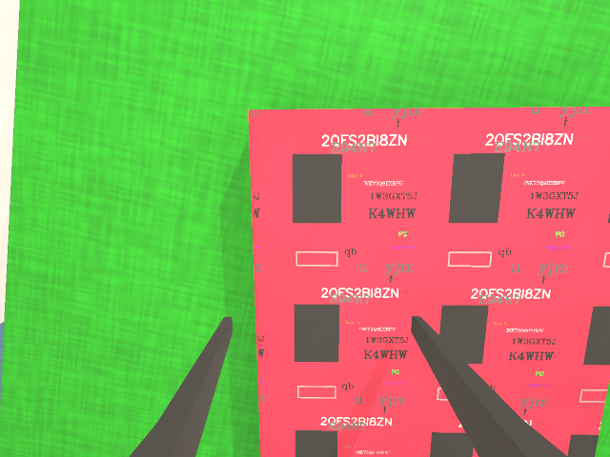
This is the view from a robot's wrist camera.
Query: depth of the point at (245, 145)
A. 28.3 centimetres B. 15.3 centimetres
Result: B
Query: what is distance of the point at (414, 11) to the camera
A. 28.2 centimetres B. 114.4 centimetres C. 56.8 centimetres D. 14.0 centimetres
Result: D
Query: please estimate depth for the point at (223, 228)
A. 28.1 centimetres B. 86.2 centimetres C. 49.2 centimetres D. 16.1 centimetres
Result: D
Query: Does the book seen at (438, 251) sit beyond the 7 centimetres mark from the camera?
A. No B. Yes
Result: B
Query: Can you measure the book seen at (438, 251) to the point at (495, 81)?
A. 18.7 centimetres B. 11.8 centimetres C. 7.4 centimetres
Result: C
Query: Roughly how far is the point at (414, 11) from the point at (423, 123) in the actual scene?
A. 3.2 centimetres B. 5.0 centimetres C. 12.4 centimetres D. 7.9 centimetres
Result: B
